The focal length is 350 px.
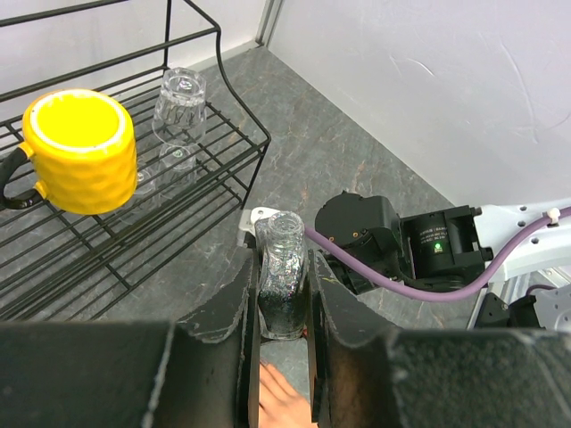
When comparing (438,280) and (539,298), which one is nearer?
(438,280)

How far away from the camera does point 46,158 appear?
0.908ft

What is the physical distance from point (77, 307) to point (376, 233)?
364 mm

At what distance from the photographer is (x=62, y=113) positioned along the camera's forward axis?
0.956ft

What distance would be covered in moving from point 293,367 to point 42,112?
40.5cm

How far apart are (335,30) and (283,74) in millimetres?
145

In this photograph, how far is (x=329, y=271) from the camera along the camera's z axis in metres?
0.118

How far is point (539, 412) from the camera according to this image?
0.097 feet

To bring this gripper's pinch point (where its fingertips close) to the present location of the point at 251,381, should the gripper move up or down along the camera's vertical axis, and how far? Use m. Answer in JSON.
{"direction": "down", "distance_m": 0.018}

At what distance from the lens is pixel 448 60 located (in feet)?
2.184

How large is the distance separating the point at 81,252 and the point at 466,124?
722mm

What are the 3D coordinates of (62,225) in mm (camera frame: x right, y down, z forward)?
(-302, 13, 457)

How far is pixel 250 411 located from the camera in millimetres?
77

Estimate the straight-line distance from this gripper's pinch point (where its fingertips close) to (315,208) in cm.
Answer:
48.3

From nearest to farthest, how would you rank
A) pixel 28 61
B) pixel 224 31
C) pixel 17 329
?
1. pixel 17 329
2. pixel 28 61
3. pixel 224 31

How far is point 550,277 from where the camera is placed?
0.754 meters

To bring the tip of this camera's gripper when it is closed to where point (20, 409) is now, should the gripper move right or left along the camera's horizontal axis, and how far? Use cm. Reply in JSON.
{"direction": "left", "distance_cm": 2.2}

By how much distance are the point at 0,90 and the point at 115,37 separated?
177 mm

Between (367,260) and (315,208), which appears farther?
(315,208)

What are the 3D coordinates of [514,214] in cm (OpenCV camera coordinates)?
(20.1, -0.1, 31.1)

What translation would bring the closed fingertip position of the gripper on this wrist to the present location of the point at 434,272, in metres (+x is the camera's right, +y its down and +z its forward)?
(0.132, 0.033, 0.167)

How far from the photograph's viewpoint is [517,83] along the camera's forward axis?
623 mm

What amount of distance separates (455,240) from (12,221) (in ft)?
1.704

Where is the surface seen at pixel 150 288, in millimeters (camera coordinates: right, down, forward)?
(-186, 97, 461)

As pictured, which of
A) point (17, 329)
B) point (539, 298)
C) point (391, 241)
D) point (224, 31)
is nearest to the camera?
point (17, 329)

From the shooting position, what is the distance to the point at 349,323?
76 mm

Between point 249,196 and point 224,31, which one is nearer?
point 249,196
